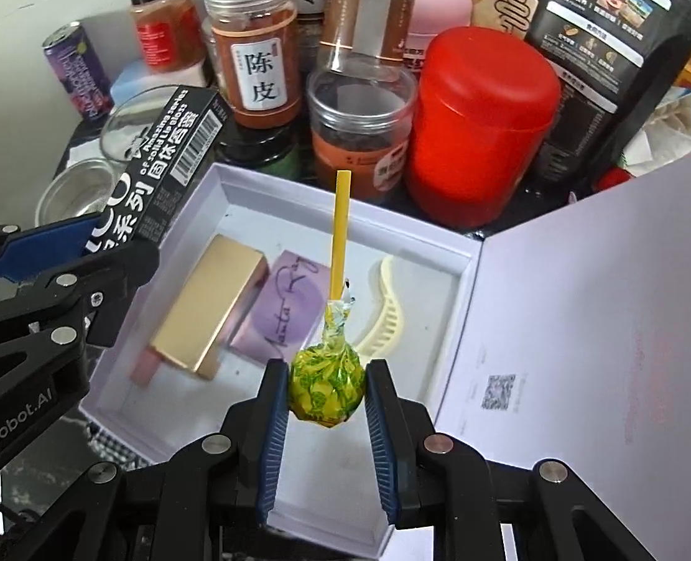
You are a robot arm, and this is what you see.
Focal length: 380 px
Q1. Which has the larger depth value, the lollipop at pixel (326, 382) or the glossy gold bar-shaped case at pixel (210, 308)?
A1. Checking the lollipop at pixel (326, 382) against the glossy gold bar-shaped case at pixel (210, 308), the farther from the camera turns out to be the glossy gold bar-shaped case.

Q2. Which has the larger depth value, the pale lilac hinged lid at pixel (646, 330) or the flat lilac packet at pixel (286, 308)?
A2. Checking the pale lilac hinged lid at pixel (646, 330) against the flat lilac packet at pixel (286, 308), the farther from the camera turns out to be the flat lilac packet.

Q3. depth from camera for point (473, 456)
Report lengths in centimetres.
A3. Relative to the camera, point (473, 456) sits at a depth of 7.4 cm.

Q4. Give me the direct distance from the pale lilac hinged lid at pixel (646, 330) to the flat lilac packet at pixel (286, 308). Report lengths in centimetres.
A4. The actual distance between the pale lilac hinged lid at pixel (646, 330) and the flat lilac packet at pixel (286, 308) is close to 23.1 cm.

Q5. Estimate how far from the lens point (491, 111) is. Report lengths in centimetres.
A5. From where the picture was taken, point (491, 111) is about 21.1 cm away.

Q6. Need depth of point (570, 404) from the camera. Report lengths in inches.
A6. Relative to the camera, point (570, 404) sits at a depth of 5.4 in.

